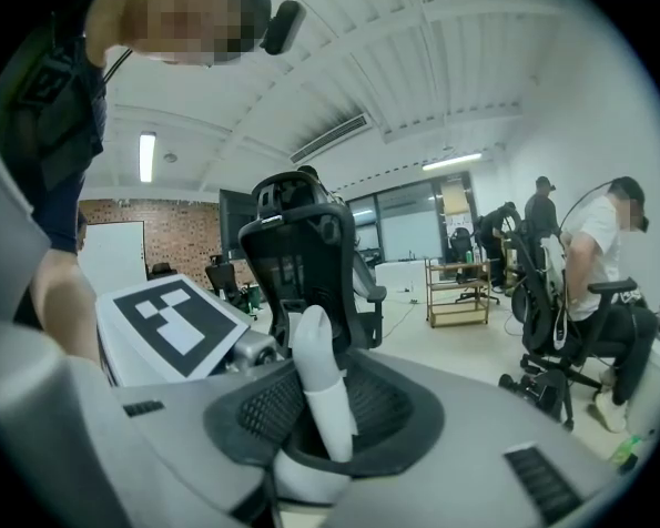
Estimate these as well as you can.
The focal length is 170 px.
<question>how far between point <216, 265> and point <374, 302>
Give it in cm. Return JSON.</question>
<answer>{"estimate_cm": 227}</answer>
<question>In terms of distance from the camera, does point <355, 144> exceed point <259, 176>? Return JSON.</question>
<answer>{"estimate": false}</answer>
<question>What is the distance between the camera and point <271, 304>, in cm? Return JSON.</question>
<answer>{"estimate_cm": 75}</answer>
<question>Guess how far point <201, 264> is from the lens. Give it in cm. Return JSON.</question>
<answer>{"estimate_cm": 291}</answer>
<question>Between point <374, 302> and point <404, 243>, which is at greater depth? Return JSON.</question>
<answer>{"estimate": "point <404, 243>"}</answer>
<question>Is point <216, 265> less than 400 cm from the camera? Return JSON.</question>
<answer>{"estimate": true}</answer>
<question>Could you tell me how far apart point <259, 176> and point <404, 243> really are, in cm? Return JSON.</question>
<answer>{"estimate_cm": 378}</answer>
